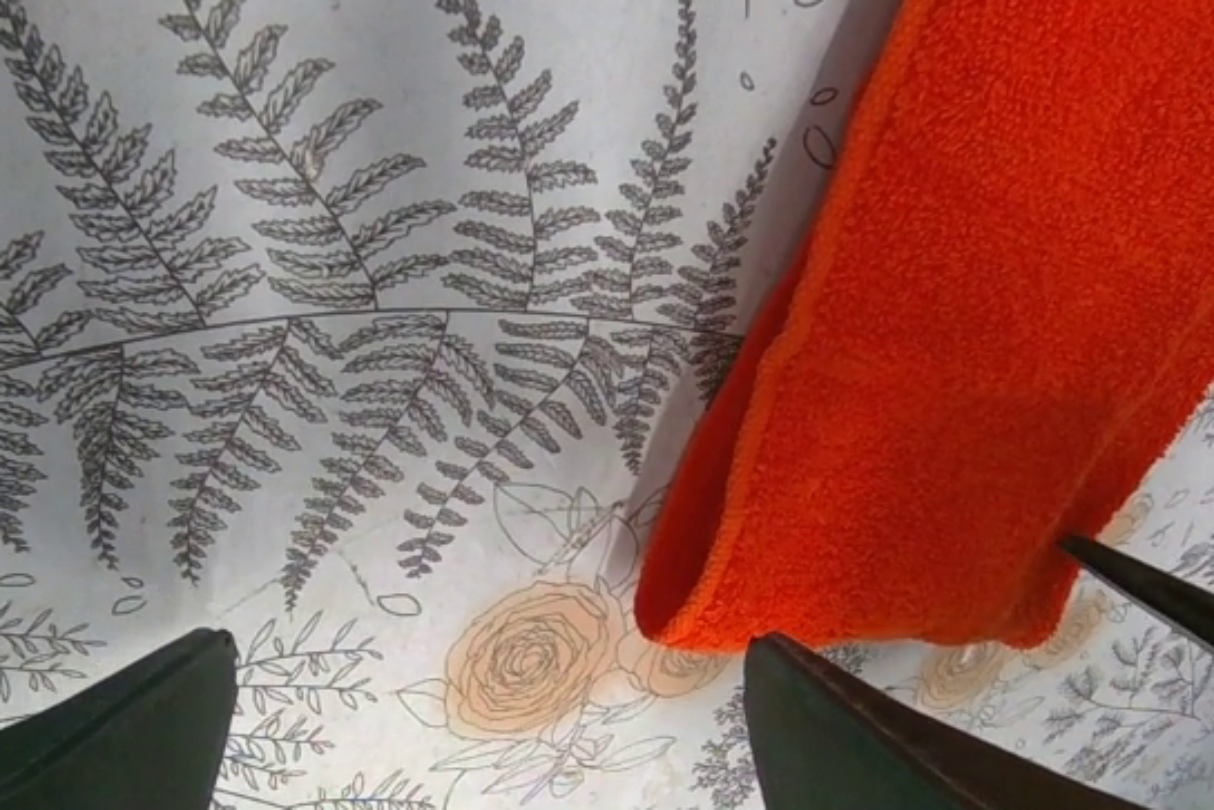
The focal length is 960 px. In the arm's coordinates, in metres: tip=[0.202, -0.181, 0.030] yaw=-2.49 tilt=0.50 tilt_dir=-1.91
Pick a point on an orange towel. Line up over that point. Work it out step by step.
Orange towel: pixel (1114, 132)
Where the gripper would land: (423, 554)
Offset right in the picture ~ 0.120 m
Offset up in the picture ~ 0.065 m
Picture right, in the arm's axes = (cos(yaw), sin(yaw)) = (cos(-2.49), sin(-2.49)) = (-0.795, -0.606)
Picture up, in the arm's axes = (-sin(yaw), cos(yaw)) = (0.606, -0.795)
Move = offset right * picture right + offset up * picture up = 0.120 * (-0.795, -0.606) + 0.065 * (0.606, -0.795) = (-0.056, -0.124) m
New position = tip + move = (0.202, -0.181) + (-0.056, -0.124) = (0.146, -0.305) m
Distance to move = sqrt((-0.056)**2 + (-0.124)**2) = 0.136 m
Lined up already (within 0.02 m)? 0.136 >= 0.02, so no
